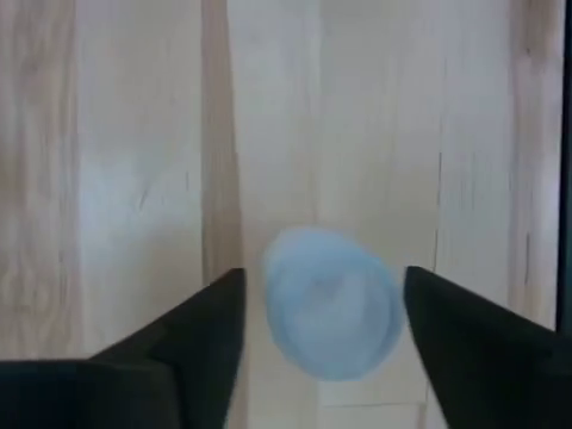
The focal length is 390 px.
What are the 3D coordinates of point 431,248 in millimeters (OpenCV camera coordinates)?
(58, 13, 152)

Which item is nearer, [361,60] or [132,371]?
[132,371]

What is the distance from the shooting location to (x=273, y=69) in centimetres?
14.3

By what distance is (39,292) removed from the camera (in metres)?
0.140

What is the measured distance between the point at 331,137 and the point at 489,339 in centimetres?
9.6

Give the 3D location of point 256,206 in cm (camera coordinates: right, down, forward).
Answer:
(-1.1, -0.3, 14.5)

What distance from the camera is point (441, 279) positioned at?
0.095 m

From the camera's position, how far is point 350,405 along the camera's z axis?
0.500 feet

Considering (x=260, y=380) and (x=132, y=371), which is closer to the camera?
(x=132, y=371)

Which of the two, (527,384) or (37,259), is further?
(37,259)

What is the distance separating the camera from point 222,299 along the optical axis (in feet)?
0.271

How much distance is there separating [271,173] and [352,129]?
3.5 cm

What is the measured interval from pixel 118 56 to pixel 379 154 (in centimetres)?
10.2

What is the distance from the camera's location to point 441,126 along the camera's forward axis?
149 mm

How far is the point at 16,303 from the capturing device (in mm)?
140

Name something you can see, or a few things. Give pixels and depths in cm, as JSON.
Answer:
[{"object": "white medicine bottle", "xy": [333, 302], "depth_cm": 12.1}]

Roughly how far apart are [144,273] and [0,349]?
0.059 meters

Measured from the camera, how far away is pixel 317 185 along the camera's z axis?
147mm
